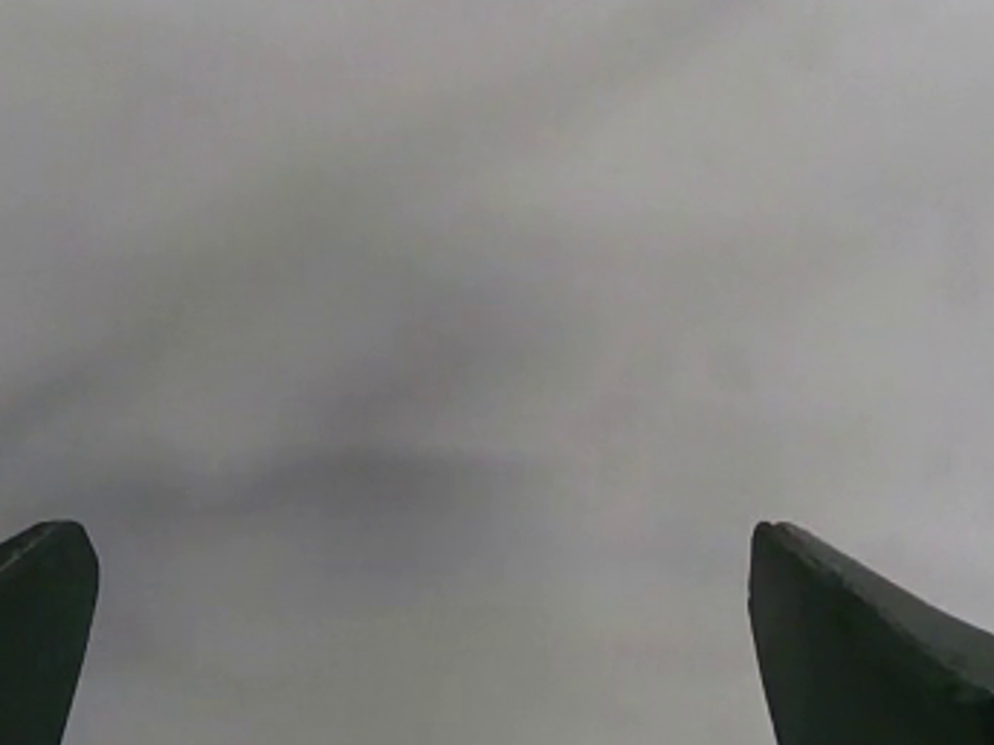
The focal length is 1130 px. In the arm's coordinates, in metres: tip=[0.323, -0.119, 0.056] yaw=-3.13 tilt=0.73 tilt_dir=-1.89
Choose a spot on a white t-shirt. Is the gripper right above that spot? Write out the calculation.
White t-shirt: pixel (424, 146)
Spot straight below the gripper: (349, 461)
Gap right in the image ~ 0.013 m
Gap up in the image ~ 0.053 m
Image right, in the arm's axes = (cos(yaw), sin(yaw)) = (cos(-3.13), sin(-3.13)) = (-1.000, -0.012)
Image up, in the arm's axes = (-sin(yaw), cos(yaw)) = (0.012, -1.000)
Move = gap right * image right + gap up * image up = 0.013 * (-1.000, -0.012) + 0.053 * (0.012, -1.000) = (-0.012, -0.053) m
New position = tip + move = (0.323, -0.119) + (-0.012, -0.053) = (0.311, -0.172) m
Distance to move = sqrt((-0.012)**2 + (-0.053)**2) = 0.054 m
Lined up (within 0.02 m)? 0.054 >= 0.02, so no
